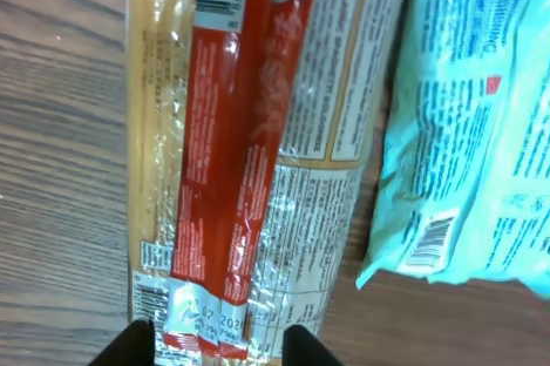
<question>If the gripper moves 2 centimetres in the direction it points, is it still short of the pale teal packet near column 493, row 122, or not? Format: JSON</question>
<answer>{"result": true}</answer>
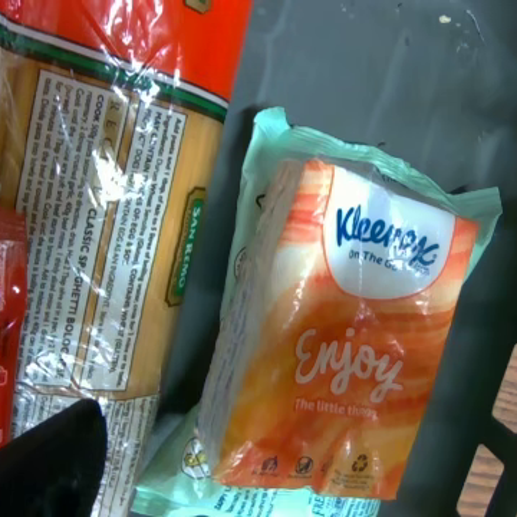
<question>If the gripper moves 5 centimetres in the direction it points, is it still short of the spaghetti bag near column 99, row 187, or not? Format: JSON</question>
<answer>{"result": false}</answer>
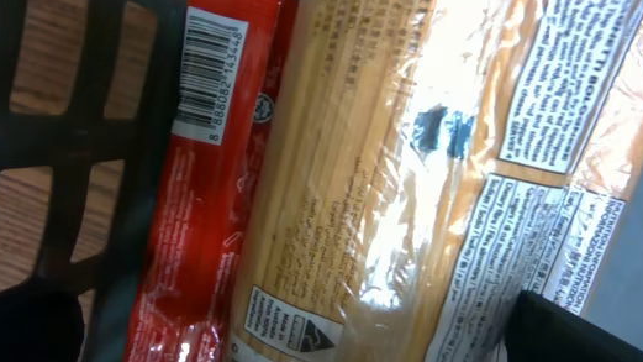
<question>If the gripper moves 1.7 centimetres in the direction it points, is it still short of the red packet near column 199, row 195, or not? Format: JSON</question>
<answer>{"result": true}</answer>
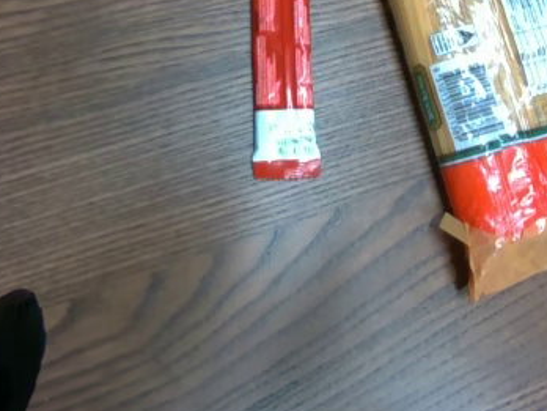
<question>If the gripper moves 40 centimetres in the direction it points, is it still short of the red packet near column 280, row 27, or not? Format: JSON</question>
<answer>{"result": false}</answer>
